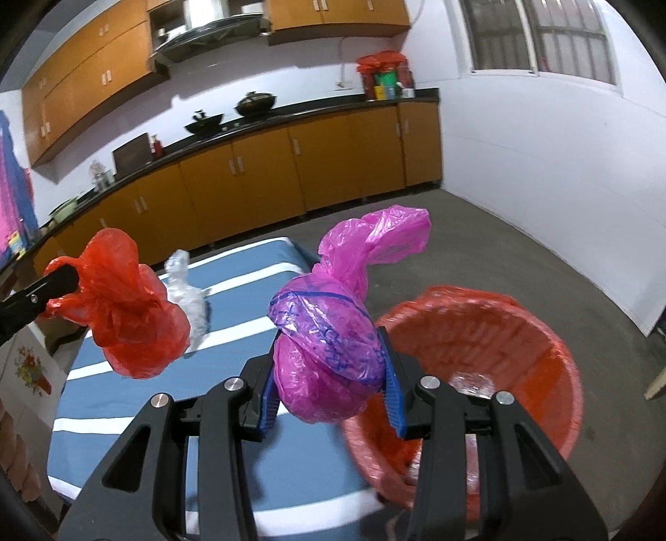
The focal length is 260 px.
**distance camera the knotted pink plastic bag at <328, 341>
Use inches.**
3.4 in

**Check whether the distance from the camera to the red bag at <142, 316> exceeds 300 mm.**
No

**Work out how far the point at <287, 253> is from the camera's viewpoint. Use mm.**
506 mm

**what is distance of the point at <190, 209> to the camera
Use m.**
1.507 m

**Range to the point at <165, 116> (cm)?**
149.1 cm

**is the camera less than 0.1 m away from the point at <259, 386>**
Yes

